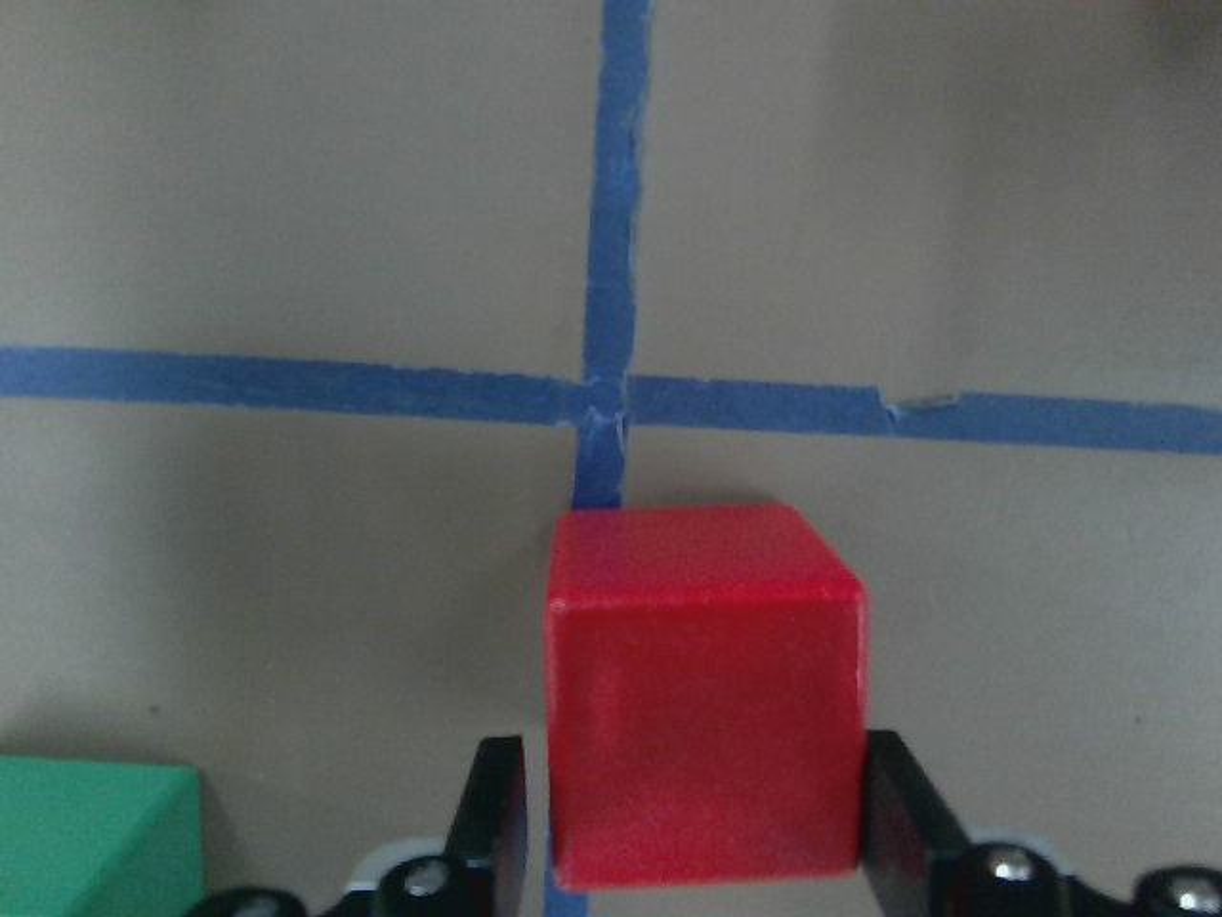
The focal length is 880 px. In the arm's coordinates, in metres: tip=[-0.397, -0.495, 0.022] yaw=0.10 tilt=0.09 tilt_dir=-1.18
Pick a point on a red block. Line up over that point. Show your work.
Red block: pixel (707, 629)
Spot straight below the gripper: (684, 778)
Gap right in the picture ≈ 0.001 m
Gap up in the picture ≈ 0.037 m
Picture right, in the arm's axes = (cos(yaw), sin(yaw)) = (cos(0.10), sin(0.10)) = (0.995, 0.100)
Picture up, in the arm's axes = (-sin(yaw), cos(yaw)) = (-0.100, 0.995)
Move = gap right × picture right + gap up × picture up = 0.001 × (0.995, 0.100) + 0.037 × (-0.100, 0.995) = (-0.003, 0.037) m
New position = tip + move = (-0.397, -0.495) + (-0.003, 0.037) = (-0.400, -0.458) m
Distance to move = √((-0.003)² + 0.037²) = 0.037 m
Lined up before the move (within 0.02 m)? 0.037 ≥ 0.02, so no
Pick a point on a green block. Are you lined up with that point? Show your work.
Green block: pixel (100, 839)
Spot straight below the gripper: (684, 778)
Gap right in the picture ≈ -0.108 m
Gap up in the picture ≈ -0.010 m
Picture right, in the arm's axes = (cos(yaw), sin(yaw)) = (cos(0.10), sin(0.10)) = (0.995, 0.100)
Picture up, in the arm's axes = (-sin(yaw), cos(yaw)) = (-0.100, 0.995)
Move = gap right × picture right + gap up × picture up = -0.108 × (0.995, 0.100) + (-0.010) × (-0.100, 0.995) = (-0.106, -0.021) m
New position = tip + move = (-0.397, -0.495) + (-0.106, -0.021) = (-0.503, -0.516) m
Distance to move = √((-0.106)² + (-0.021)²) = 0.108 m
Lined up (within 0.02 m)? 0.108 ≥ 0.02, so no
